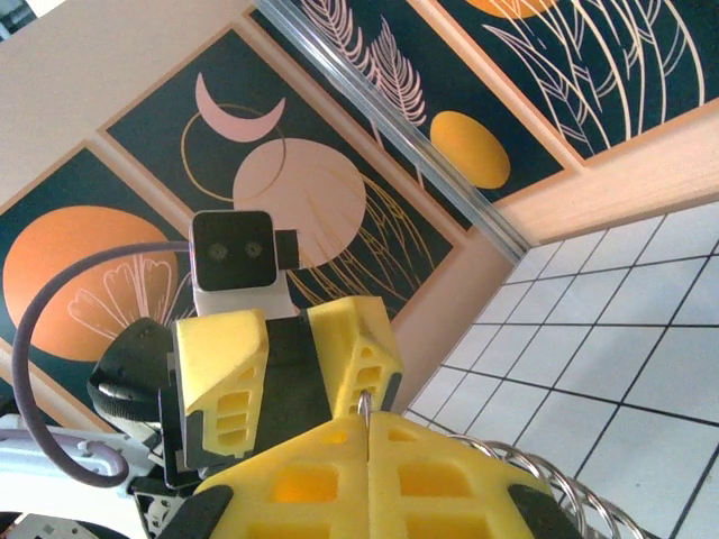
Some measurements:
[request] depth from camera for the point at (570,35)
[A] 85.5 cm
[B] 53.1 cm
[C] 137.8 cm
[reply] [B]
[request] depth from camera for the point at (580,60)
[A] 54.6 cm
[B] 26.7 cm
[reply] [A]
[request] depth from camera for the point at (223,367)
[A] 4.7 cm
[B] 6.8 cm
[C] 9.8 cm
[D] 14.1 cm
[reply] [D]
